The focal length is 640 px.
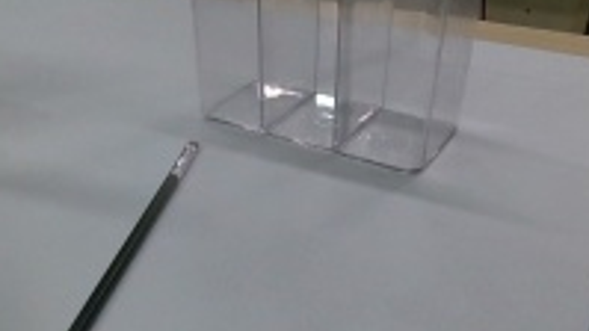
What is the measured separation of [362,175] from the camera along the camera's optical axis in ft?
1.007

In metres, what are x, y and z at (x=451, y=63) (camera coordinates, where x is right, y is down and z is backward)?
(0.067, -0.043, -0.297)

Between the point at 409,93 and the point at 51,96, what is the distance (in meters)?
0.219

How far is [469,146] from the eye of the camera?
1.085ft

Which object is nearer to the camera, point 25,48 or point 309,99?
point 309,99

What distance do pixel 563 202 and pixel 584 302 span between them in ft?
0.212

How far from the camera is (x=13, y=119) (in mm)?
358

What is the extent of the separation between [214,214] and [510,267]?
0.395 feet

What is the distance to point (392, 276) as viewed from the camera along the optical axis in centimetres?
24.4

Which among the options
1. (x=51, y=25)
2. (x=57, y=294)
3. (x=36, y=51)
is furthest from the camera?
(x=51, y=25)

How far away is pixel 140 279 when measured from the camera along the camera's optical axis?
0.787ft

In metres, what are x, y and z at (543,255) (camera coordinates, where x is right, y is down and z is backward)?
(0.094, 0.035, -0.257)

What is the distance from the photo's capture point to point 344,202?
28.7cm

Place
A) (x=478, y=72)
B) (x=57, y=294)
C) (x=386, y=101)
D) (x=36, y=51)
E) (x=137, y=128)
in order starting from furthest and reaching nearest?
1. (x=36, y=51)
2. (x=478, y=72)
3. (x=137, y=128)
4. (x=386, y=101)
5. (x=57, y=294)

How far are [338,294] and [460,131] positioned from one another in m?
0.143

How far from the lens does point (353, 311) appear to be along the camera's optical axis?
0.747 ft

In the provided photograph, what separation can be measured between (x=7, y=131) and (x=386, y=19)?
0.212 meters

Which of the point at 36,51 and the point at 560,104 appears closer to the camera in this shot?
the point at 560,104

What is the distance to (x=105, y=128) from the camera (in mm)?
348

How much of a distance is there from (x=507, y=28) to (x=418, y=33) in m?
0.297

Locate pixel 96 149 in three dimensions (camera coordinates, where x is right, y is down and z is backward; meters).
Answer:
(-0.103, -0.009, -0.329)

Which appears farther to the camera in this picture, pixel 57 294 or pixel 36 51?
pixel 36 51

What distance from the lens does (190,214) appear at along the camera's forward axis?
0.913 feet
